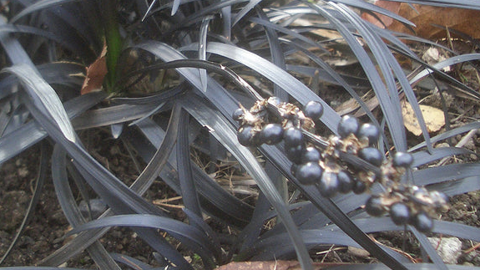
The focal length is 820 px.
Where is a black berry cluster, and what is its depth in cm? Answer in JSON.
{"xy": [340, 159], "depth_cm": 27.0}
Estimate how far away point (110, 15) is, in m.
0.39
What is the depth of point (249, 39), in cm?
40.7
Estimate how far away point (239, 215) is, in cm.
35.5
